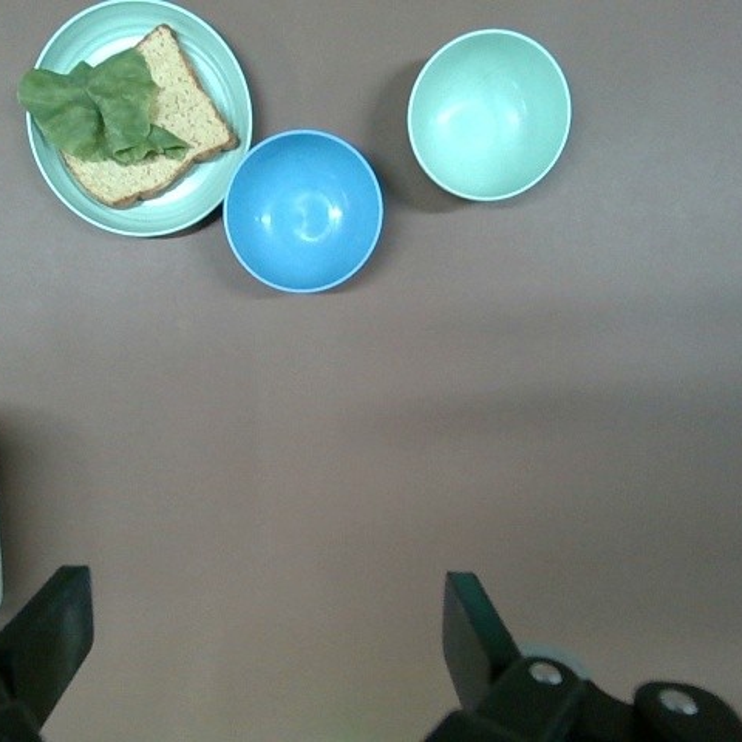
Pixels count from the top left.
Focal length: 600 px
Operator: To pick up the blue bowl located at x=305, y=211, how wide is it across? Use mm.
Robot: My estimate is 135 mm.
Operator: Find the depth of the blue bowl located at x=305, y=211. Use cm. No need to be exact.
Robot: 56 cm.
